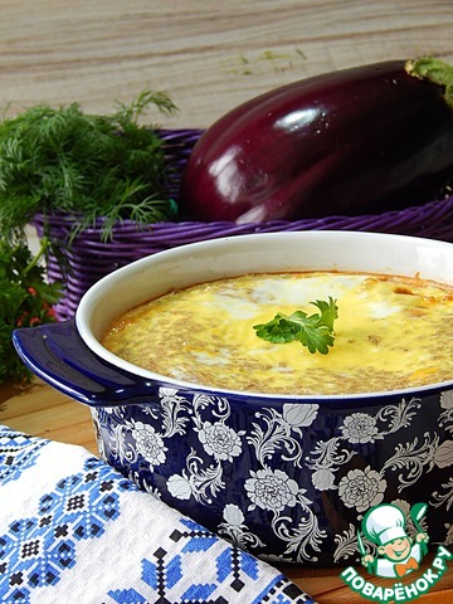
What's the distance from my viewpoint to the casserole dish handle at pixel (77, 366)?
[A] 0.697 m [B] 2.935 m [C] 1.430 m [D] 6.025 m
A

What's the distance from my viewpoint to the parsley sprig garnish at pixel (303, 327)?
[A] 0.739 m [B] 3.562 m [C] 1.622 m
A

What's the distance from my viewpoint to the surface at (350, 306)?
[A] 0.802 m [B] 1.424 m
A

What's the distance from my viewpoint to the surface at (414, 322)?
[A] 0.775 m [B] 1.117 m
A

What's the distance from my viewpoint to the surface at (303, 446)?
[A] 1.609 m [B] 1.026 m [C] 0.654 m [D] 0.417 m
C

